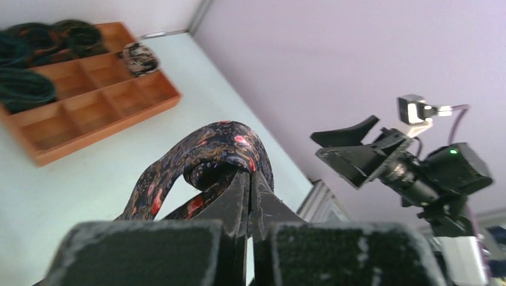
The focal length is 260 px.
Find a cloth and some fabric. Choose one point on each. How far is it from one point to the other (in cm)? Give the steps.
Cloth: at (81, 34), depth ≈ 57.3 cm
Fabric: at (138, 56), depth ≈ 63.6 cm
Difference in the image plane ≈ 10.5 cm
Depth difference = 63.6 − 57.3 = 6.3 cm
Straight-line distance = √(difference in the image plane² + depth difference²) = √(10.5² + 6.3²) = 12.2 cm
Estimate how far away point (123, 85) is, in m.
0.620
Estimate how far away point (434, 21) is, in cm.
58.5
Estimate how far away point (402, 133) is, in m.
0.363
